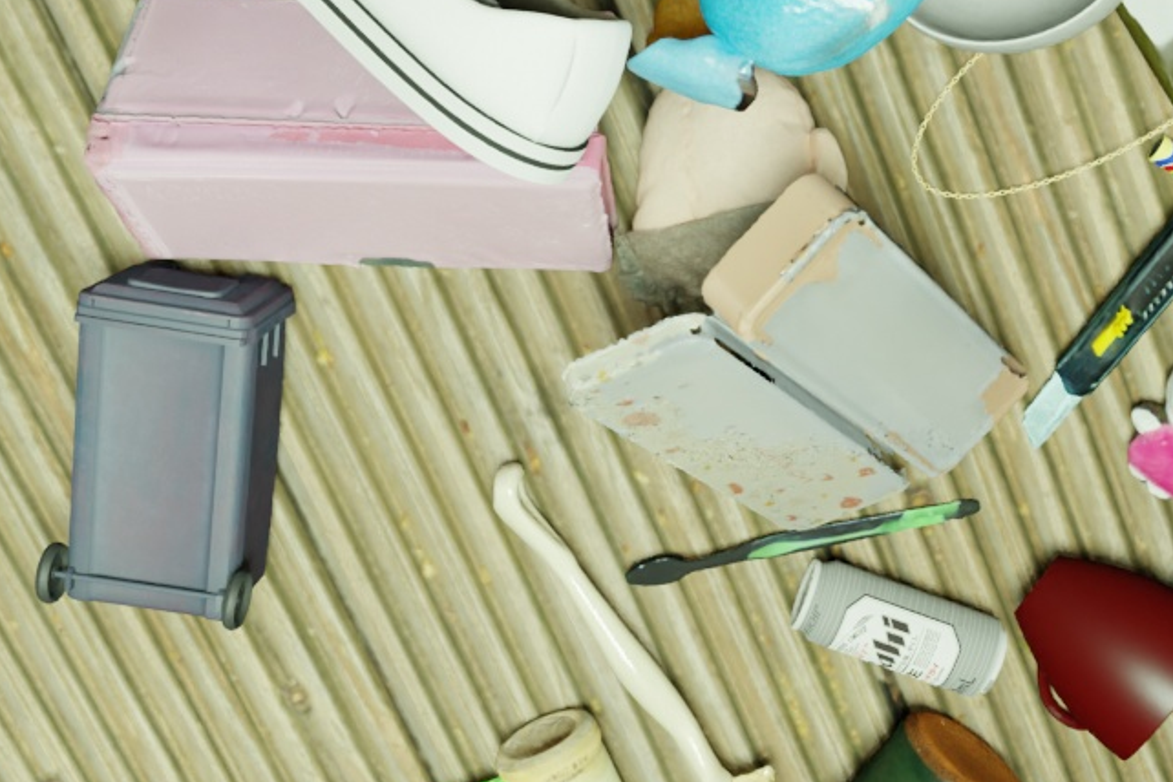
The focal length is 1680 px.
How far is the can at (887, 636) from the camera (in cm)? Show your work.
Edges: (797, 592), (1003, 665)
True span: about 11.3 cm
Span in pixels = sqrt((1003 - 797)^2 + (665 - 592)^2) = 219 px
Depth = focal length * true span / span in pixels = 1680 * 11.3 / 219 = 86.7 cm
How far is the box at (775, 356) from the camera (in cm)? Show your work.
Edges: (724, 253), (945, 474)
True span: about 14.3 cm
Span in pixels = sqrt((945 - 724)^2 + (474 - 253)^2) = 313 px
Depth = focal length * true span / span in pixels = 1680 * 14.3 / 313 = 76.8 cm
